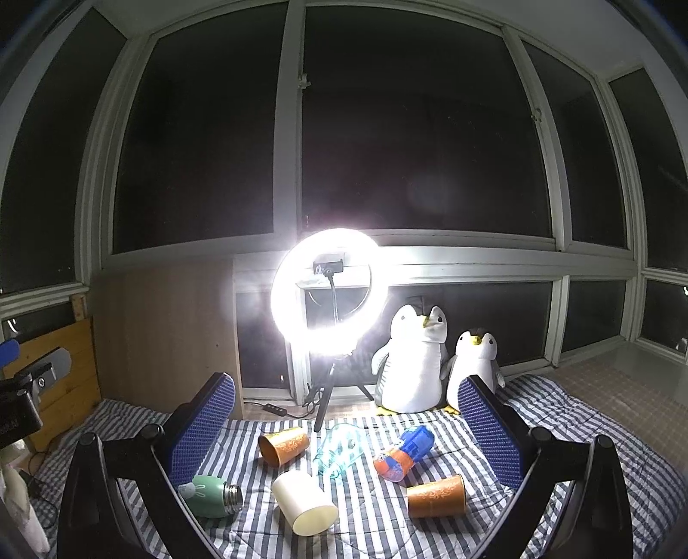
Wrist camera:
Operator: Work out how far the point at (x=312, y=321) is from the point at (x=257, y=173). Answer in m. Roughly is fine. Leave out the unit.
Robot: 0.43
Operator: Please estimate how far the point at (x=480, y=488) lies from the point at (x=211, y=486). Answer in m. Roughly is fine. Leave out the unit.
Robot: 0.45
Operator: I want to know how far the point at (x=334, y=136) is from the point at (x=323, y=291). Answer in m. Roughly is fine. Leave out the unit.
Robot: 0.44
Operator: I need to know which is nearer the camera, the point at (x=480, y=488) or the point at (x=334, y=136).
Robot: point at (x=480, y=488)
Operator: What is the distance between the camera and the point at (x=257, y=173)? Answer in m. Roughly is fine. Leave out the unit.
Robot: 0.62
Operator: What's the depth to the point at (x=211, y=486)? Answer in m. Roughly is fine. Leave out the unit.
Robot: 0.30
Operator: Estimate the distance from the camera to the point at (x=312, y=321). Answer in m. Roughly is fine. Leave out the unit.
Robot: 0.72
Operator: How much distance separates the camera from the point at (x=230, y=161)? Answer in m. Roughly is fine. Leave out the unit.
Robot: 0.61
